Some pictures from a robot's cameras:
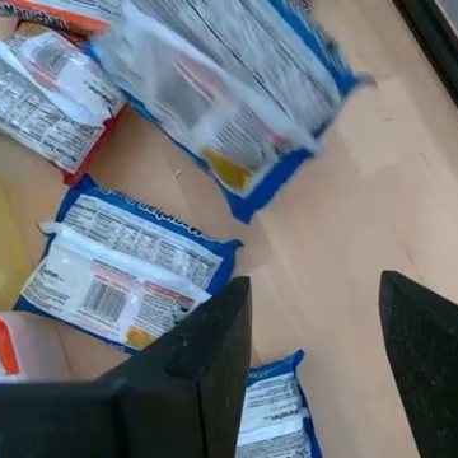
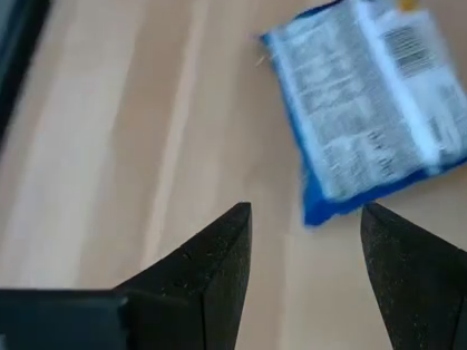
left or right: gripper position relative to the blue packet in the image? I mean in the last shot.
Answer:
left
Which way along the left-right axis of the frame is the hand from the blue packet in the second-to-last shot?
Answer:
right
